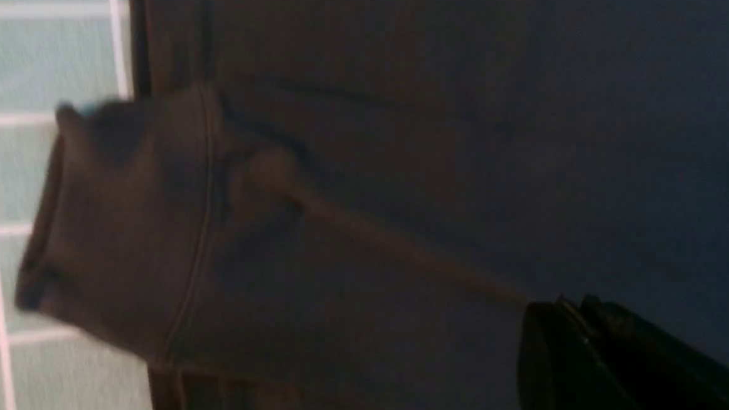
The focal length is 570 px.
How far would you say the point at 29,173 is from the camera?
195 mm

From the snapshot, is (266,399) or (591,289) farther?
(591,289)

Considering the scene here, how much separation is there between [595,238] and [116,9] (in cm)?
22.1

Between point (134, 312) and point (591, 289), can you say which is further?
point (591, 289)

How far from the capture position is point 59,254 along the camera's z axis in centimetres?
19.8

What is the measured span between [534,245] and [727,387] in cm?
17.4

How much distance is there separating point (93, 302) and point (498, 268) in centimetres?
16.2

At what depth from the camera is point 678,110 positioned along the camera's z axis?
0.906 ft

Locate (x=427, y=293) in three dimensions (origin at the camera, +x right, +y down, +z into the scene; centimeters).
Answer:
(2.6, 3.7, 23.8)

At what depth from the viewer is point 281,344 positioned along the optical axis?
22.0 centimetres

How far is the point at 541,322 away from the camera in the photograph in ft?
0.344

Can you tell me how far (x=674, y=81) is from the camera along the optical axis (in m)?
0.275

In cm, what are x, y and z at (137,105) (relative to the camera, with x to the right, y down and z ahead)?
(-8.2, -3.6, 20.4)

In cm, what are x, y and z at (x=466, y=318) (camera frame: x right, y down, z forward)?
(4.4, 4.9, 24.4)

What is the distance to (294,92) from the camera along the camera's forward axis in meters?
0.220

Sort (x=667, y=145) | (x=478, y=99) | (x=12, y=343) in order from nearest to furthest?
(x=12, y=343)
(x=478, y=99)
(x=667, y=145)

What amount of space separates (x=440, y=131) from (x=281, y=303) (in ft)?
0.316

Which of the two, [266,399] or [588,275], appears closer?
[266,399]

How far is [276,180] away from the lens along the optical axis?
0.717ft

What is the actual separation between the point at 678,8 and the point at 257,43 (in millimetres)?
204

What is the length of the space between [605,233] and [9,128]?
9.70 inches

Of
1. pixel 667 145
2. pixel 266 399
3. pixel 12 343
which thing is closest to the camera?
pixel 12 343

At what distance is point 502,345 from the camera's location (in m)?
0.249
